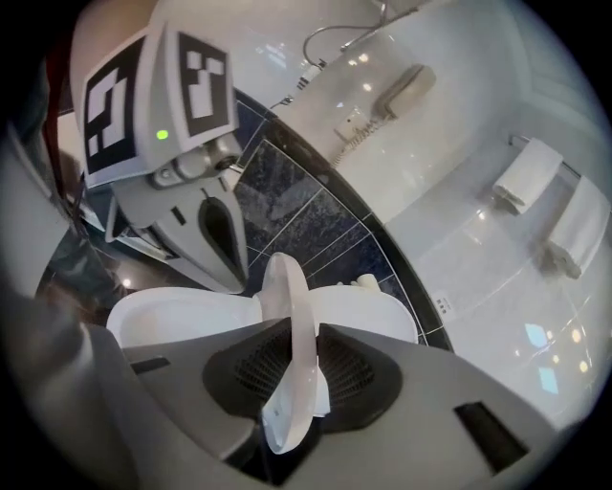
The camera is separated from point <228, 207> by 12 centimetres.
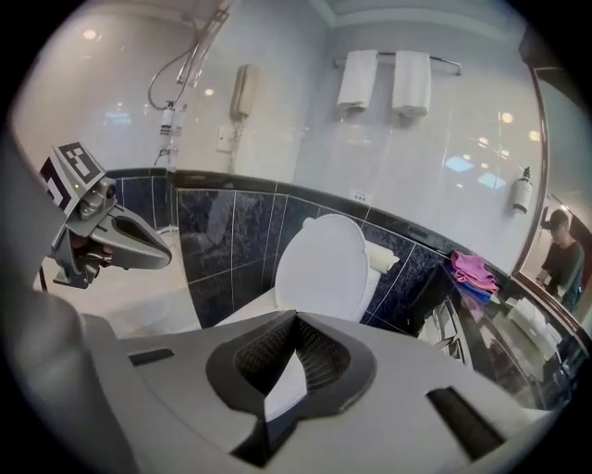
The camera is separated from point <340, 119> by 53 centimetres.
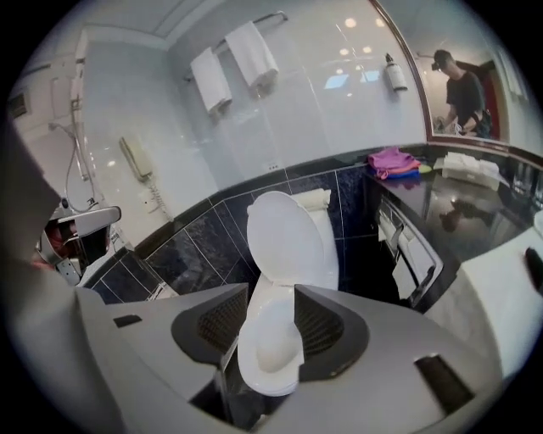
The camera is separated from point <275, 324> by 53 centimetres.
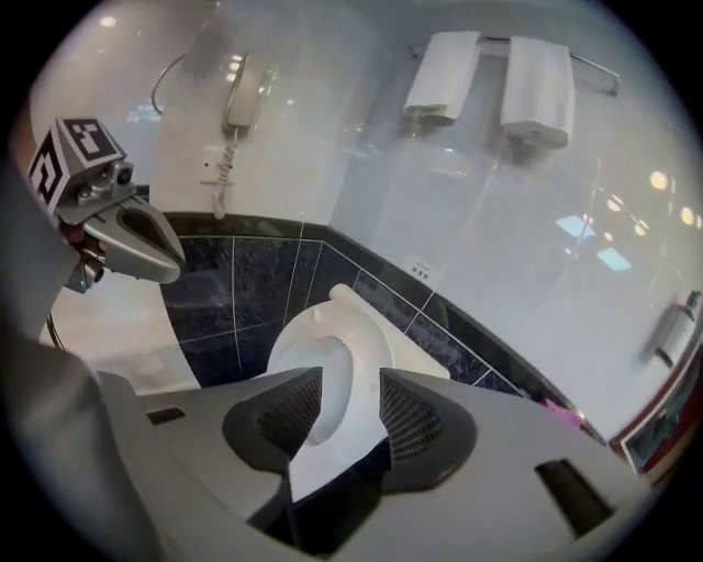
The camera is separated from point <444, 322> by 38 centimetres.
